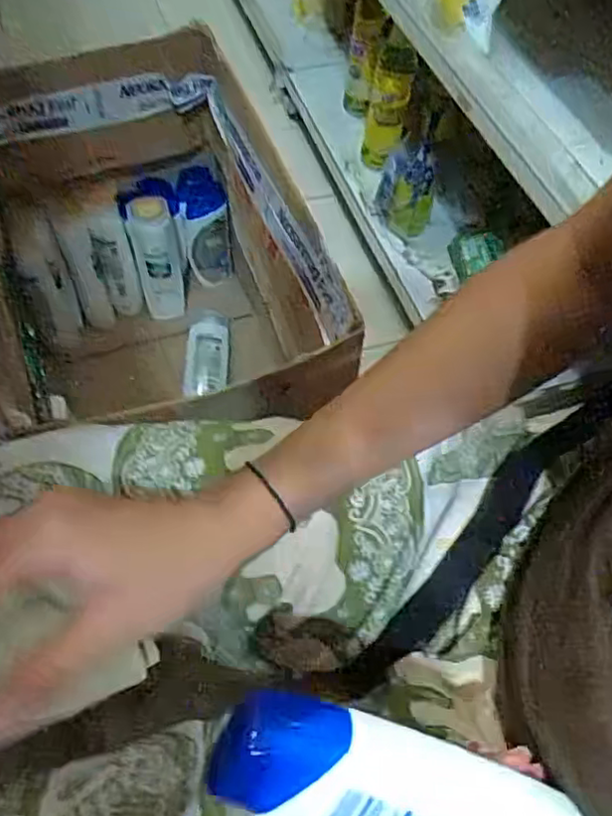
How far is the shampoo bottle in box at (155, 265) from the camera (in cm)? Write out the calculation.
Edges: (142, 195), (174, 319)
Real size ≈ 17.0 cm
Size in pixels = √((174 − 142)² + (319 − 195)²) = 128 px
Focal length ≈ 650 px
Distance from the camera = focal length × real size ÷ size in pixels = 650 × 17.0 ÷ 128 = 86.3 cm
